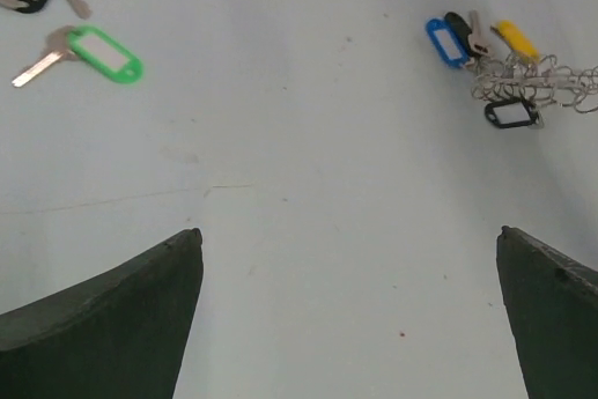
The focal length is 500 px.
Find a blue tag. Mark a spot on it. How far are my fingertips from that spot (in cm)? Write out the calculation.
Where the fingertips would meet: pixel (349, 243), depth ≈ 14.9 cm
Blue tag: pixel (451, 51), depth ≈ 41.3 cm
Forward = object depth − fingertip depth = 41.3 − 14.9 = 26.4 cm
Right of the fingertips ≈ 8.2 cm
Down from the fingertips ≈ -12.6 cm
Total distance = √(forward² + right² + down²) = √(26.4² + 8.2² + (-12.6)²) = 30.4 cm
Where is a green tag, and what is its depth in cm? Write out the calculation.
Location: (97, 49)
Edge pixels: (73, 30), (138, 79)
Span in pixels = √((138 − 73)² + (79 − 30)²) = 81 px
True span ≈ 4.9 cm
Distance = focal length × true span ÷ span in pixels = 500 × 4.9 ÷ 81 = 30.2 cm
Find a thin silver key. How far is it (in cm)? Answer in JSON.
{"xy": [57, 52], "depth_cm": 30.0}
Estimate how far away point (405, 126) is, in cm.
36.9
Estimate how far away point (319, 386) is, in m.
0.28
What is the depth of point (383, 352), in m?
0.30
